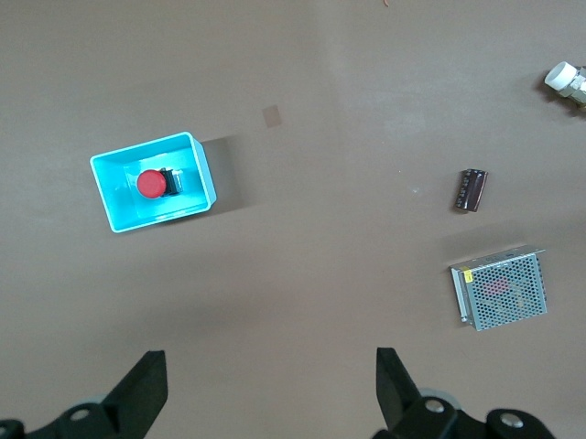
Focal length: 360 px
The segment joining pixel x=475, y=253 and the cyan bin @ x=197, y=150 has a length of four hundred fifty-one millimetres.
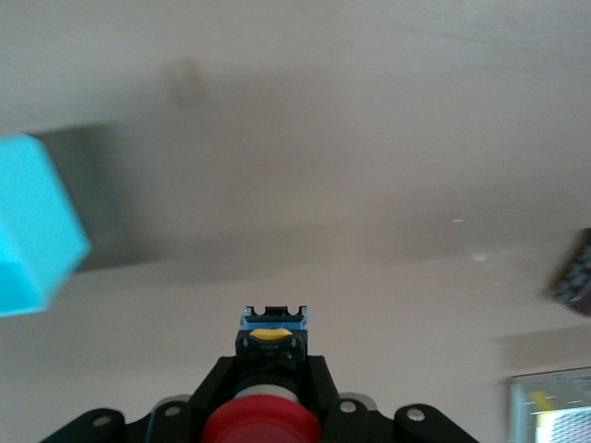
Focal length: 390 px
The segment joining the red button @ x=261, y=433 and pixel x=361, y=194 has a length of two hundred one millimetres.
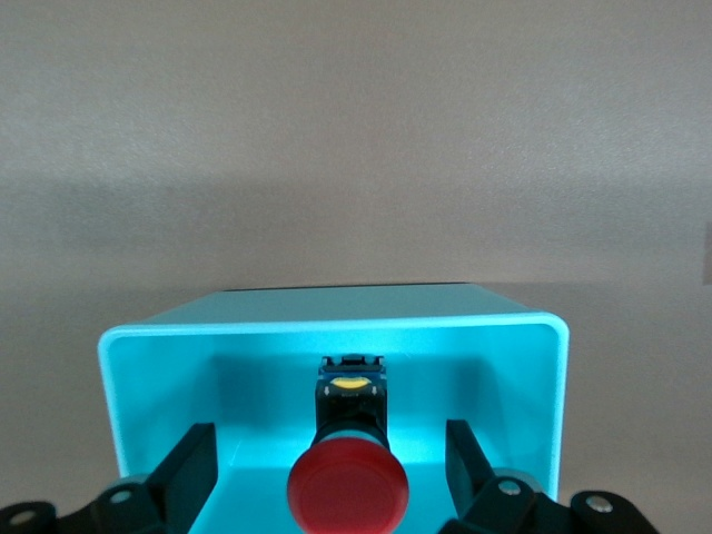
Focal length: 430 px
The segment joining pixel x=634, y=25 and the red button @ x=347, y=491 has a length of two hundred eleven millimetres.
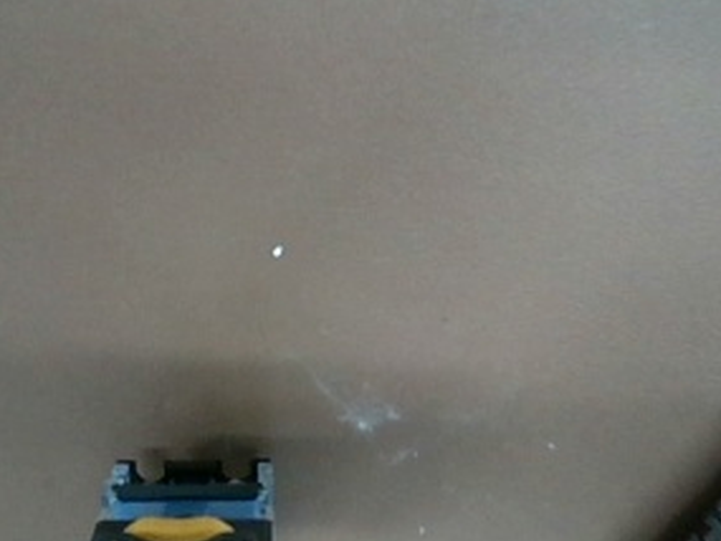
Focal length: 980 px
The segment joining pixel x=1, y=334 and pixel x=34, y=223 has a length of twenty-four millimetres.
